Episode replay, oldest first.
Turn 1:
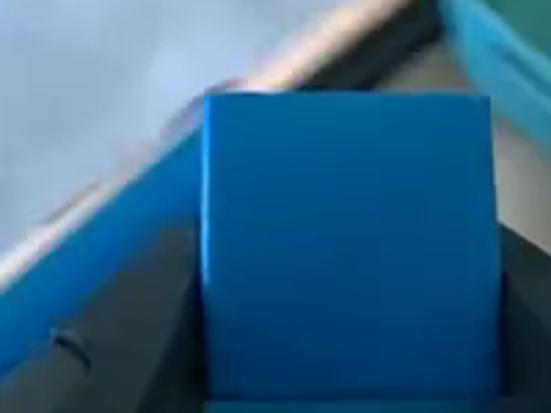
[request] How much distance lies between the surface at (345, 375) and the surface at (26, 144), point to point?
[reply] 132.3 cm
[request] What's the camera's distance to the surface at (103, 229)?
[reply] 30.4 cm
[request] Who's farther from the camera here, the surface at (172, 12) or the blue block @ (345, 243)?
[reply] The surface at (172, 12)
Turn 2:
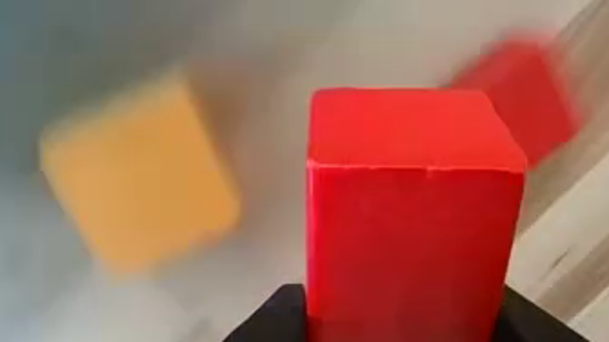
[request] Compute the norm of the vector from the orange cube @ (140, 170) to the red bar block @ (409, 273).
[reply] 5.7 cm
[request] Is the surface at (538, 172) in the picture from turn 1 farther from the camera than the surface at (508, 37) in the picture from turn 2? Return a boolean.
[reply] True
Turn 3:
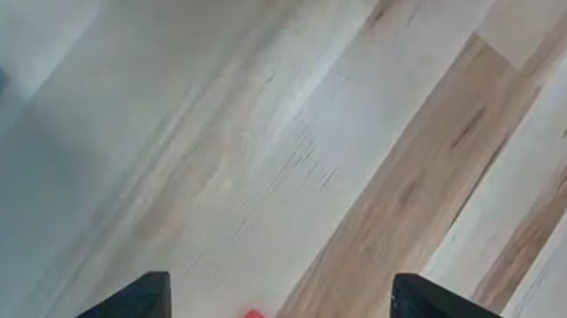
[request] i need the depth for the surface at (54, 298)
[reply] 21.2 cm
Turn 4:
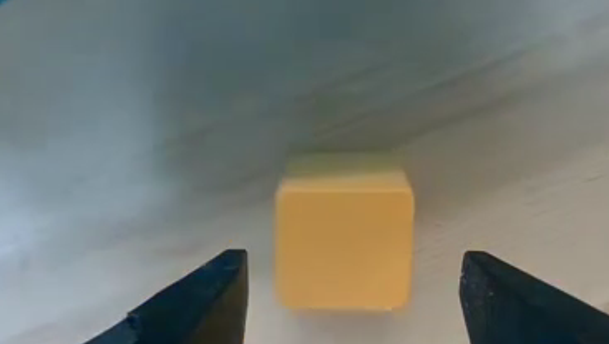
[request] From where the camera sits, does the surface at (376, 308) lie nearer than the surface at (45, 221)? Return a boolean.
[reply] True
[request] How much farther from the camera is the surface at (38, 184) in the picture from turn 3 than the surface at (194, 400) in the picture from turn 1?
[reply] 12.5 cm
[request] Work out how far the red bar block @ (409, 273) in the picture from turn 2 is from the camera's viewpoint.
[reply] 8.2 cm
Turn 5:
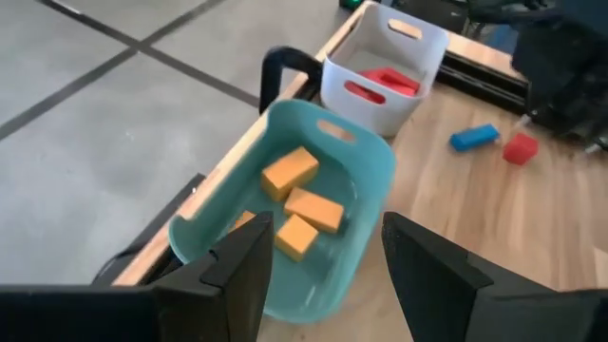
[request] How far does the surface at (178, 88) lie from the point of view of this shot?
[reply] 161.3 cm
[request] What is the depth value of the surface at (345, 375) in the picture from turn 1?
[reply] 8.9 cm
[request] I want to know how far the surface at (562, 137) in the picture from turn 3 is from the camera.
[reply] 27.6 cm
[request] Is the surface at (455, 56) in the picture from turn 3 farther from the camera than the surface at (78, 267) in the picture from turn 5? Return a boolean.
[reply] False
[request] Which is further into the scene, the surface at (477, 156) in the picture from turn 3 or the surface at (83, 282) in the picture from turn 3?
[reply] The surface at (477, 156) in the picture from turn 3
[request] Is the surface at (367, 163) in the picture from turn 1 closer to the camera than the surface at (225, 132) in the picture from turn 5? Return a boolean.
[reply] True
